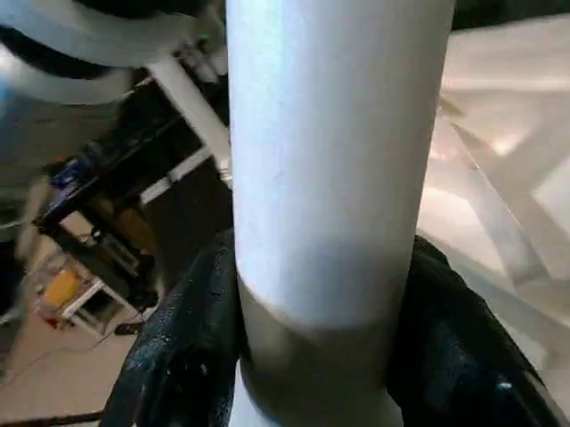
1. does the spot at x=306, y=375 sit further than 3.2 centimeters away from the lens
Yes.
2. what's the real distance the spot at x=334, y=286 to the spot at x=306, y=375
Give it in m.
They're about 0.023 meters apart.
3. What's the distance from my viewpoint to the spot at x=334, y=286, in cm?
The depth is 6.6 centimeters.
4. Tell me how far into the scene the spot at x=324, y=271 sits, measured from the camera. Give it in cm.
Close to 6.5 centimeters.
